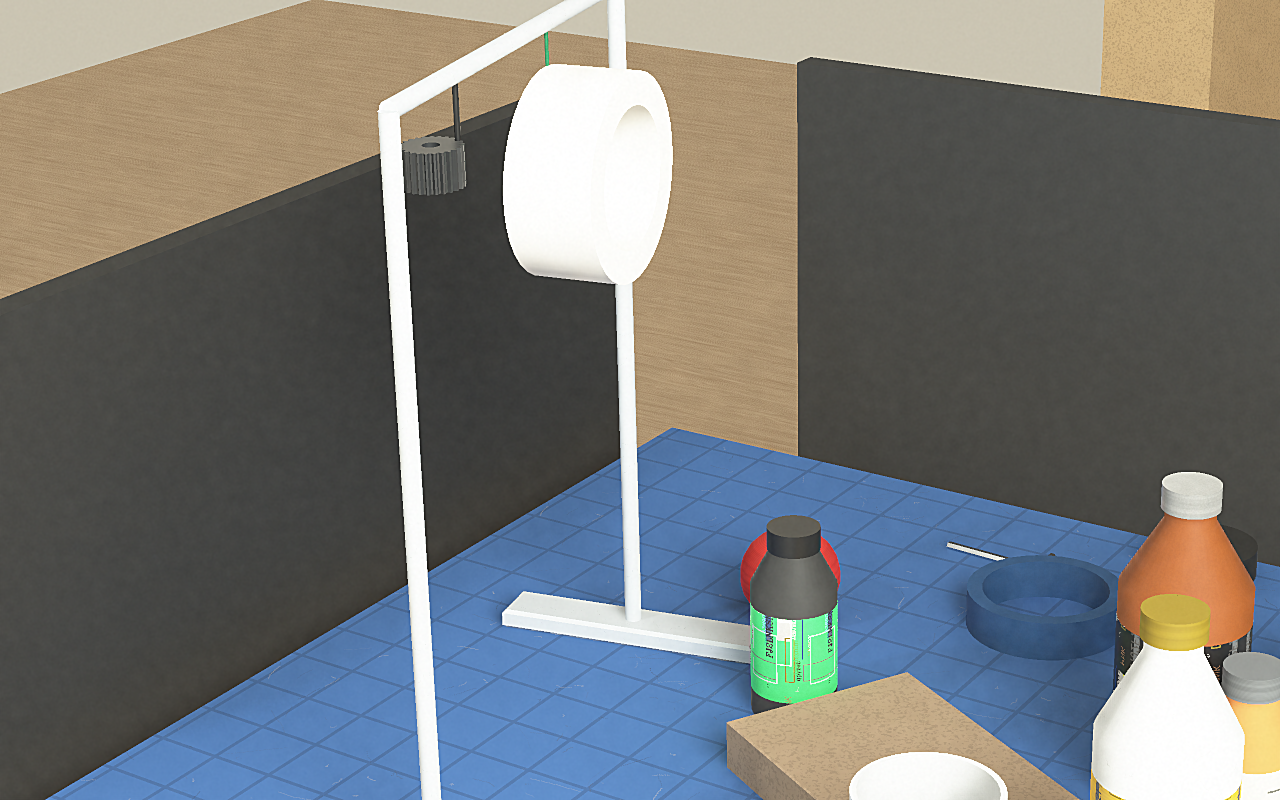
**Question:** Quick check: width of the gear, in meters?
**Answer:** 0.03 metres

**Question:** How long is the bottle seen at <793, 617>, measured along its longest visible side?
Options: 0.98 metres | 0.10 metres | 0.47 metres | 0.22 metres
**Answer:** 0.10 metres

**Question:** Quick check: width of the bottle seen at <793, 617>, in meters?
**Answer:** 0.05 metres

**Question:** Farther one, the gear or the bottle seen at <793, 617>?
Options: the gear | the bottle
**Answer:** the bottle

**Question:** Checking: how far is the roll of tape seen at <573, 169> from my camera right now?
Options: 0.59 metres | 1.28 metres | 2.74 metres
**Answer:** 1.28 metres

